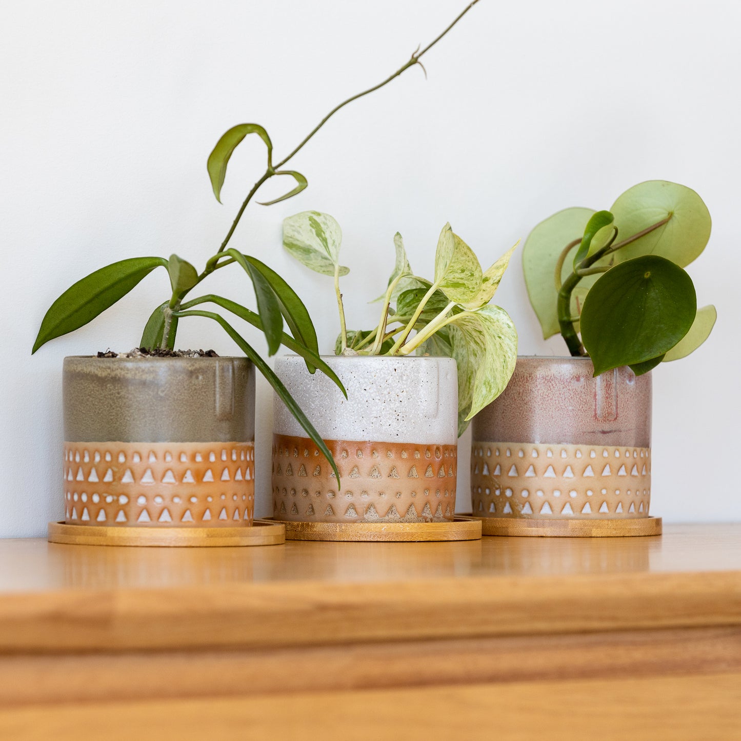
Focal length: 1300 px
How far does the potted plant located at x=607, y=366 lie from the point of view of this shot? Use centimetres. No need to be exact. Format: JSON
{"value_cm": 68}

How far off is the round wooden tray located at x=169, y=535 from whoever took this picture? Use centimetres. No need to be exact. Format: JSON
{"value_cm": 61}

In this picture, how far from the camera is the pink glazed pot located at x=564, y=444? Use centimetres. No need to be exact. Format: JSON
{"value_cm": 71}

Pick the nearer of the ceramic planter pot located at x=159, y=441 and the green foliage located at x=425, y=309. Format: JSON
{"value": "ceramic planter pot"}

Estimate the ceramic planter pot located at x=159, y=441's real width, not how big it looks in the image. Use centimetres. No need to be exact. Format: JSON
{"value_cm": 9}

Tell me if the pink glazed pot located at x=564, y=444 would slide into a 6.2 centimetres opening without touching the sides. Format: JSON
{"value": false}

